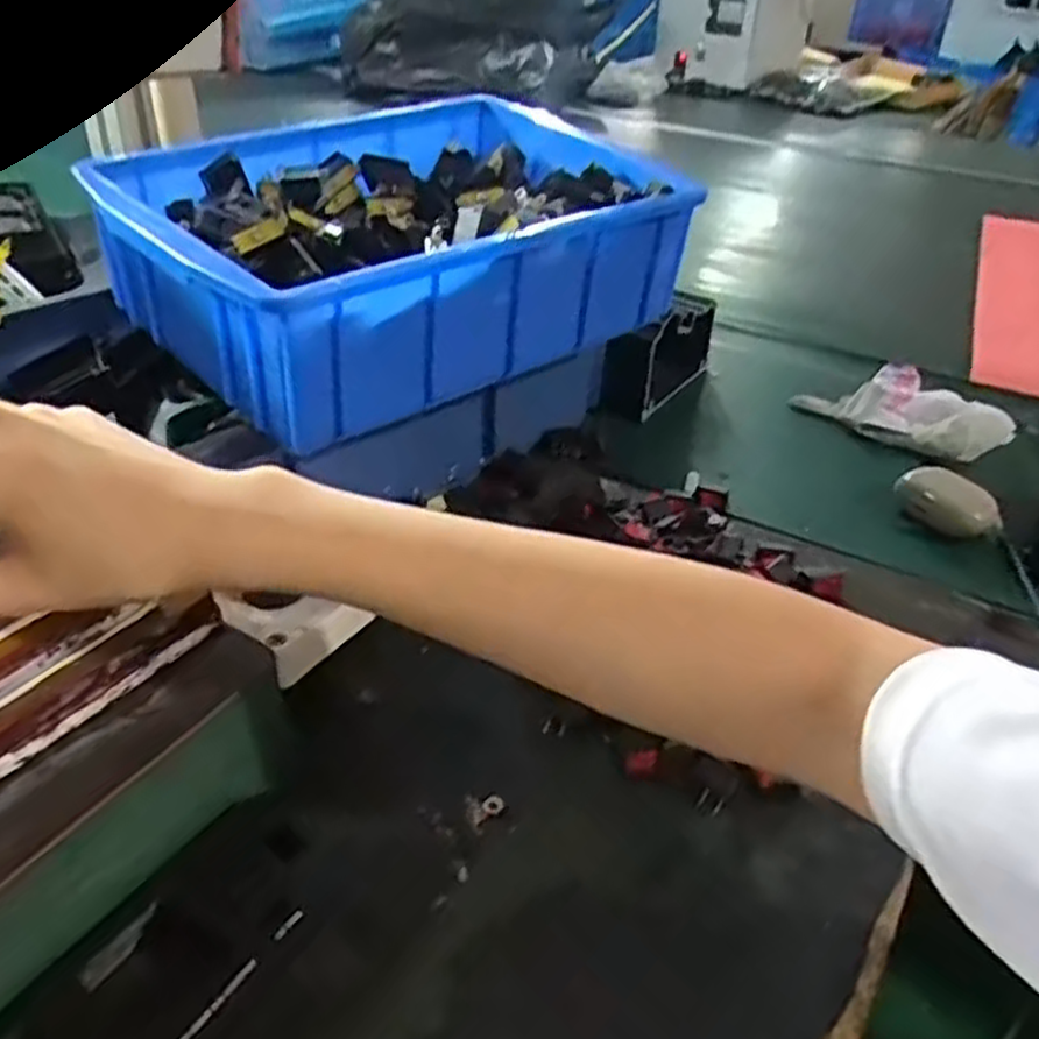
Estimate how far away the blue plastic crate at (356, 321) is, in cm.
53.7
